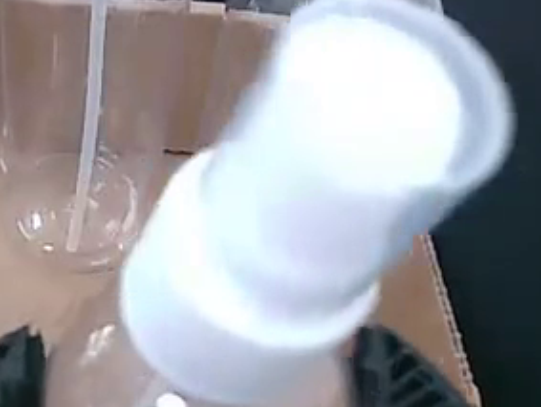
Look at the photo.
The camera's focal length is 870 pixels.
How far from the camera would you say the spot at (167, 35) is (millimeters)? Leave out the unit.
182
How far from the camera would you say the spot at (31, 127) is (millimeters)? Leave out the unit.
195
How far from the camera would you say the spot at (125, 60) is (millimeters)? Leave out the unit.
181
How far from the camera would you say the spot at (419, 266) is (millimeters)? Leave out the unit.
195
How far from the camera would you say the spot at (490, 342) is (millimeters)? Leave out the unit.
240
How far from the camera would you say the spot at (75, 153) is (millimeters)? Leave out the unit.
200
